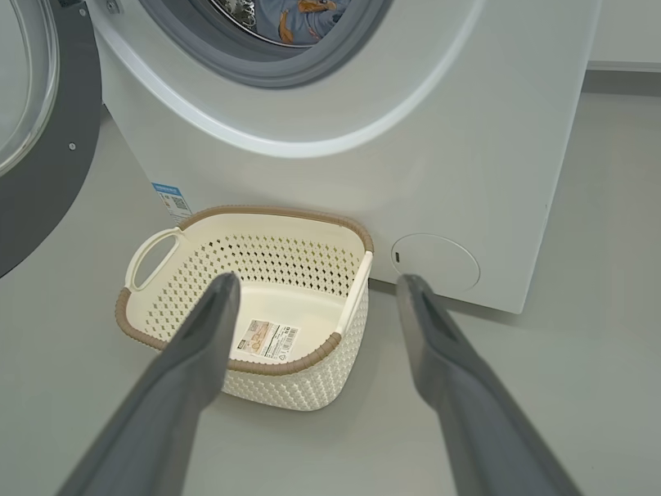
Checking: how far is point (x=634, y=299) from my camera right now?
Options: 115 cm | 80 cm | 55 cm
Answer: 55 cm
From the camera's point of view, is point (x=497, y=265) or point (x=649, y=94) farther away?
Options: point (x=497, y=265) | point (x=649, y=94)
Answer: point (x=649, y=94)
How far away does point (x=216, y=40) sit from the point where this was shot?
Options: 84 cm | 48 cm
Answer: 48 cm
